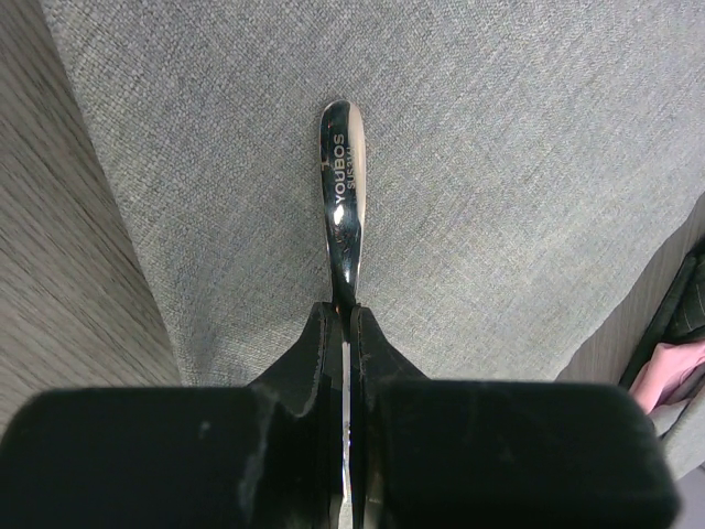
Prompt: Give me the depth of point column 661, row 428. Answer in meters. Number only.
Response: 0.364

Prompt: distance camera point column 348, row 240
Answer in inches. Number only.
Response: 5.4

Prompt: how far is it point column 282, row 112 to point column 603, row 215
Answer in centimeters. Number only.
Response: 18.4

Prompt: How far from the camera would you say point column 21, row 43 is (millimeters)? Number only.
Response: 85

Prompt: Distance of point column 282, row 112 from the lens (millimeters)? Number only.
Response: 117

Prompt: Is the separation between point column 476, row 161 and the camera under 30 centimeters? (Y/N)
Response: Y.

